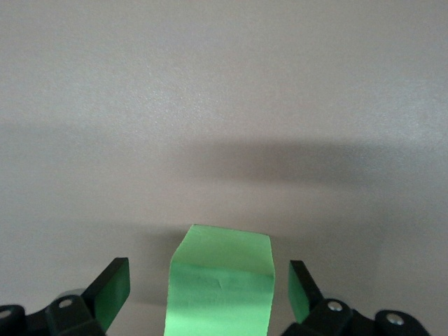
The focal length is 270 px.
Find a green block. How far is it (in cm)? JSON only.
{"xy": [221, 269], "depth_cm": 15.5}
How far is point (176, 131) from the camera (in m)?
0.20
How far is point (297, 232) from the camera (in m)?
0.21
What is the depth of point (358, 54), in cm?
18.9
